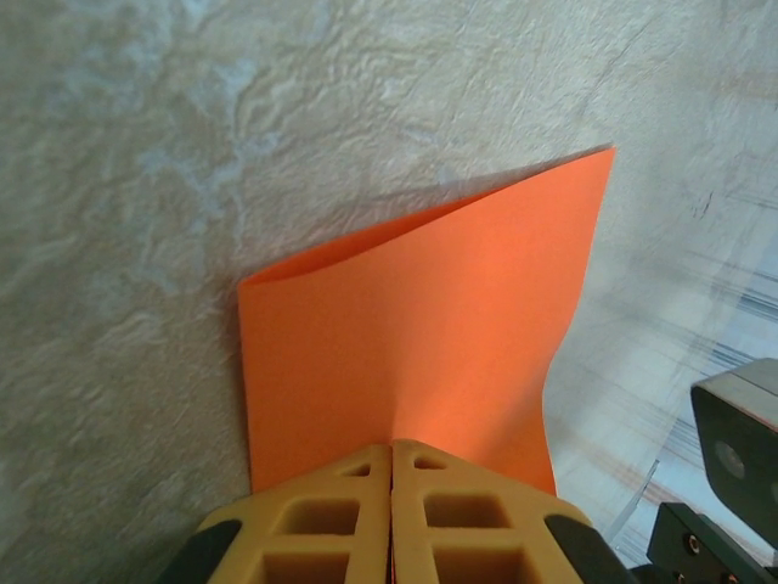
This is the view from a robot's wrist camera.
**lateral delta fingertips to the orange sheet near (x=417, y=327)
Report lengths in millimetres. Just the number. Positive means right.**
5

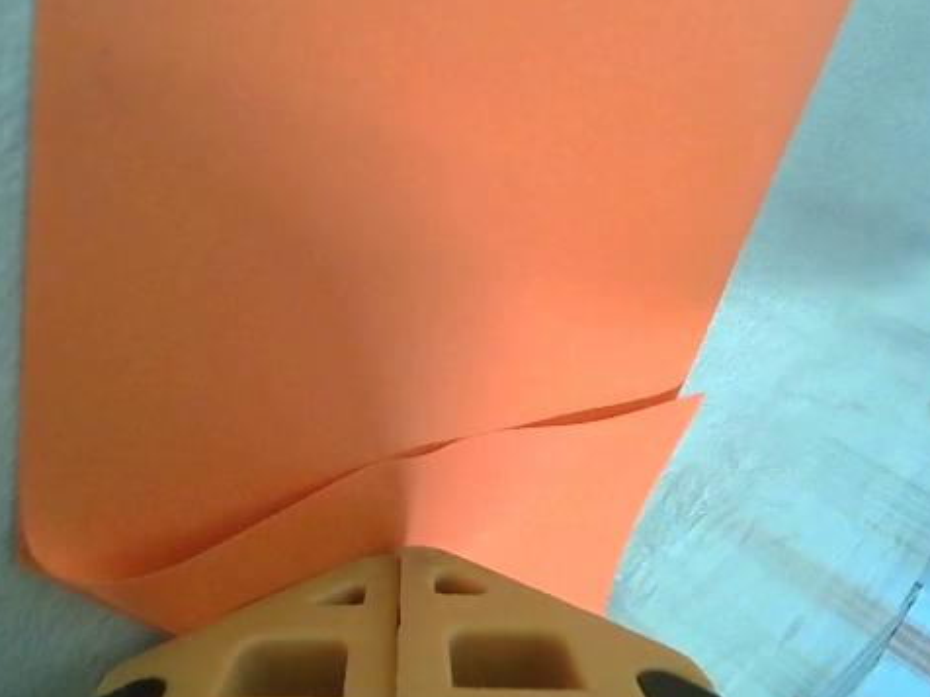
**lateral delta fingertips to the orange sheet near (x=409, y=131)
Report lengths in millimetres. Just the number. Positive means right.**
1

